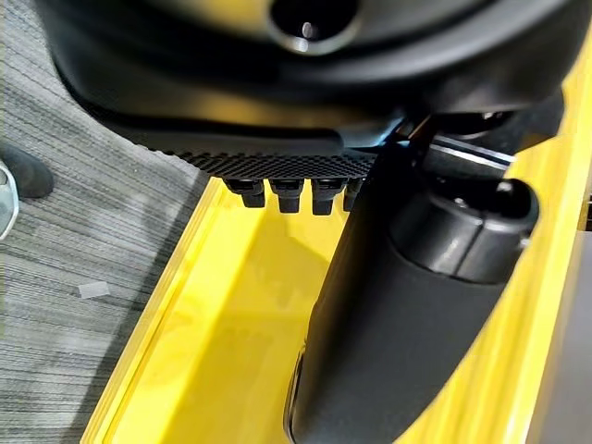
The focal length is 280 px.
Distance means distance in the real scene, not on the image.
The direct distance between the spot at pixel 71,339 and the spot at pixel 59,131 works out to 35.7 cm.
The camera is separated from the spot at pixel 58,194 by 46.5 cm.
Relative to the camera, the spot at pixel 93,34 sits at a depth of 4.1 cm.
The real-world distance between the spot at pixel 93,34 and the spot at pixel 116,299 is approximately 61.6 cm.
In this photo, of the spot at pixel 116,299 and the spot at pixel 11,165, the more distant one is the spot at pixel 116,299.
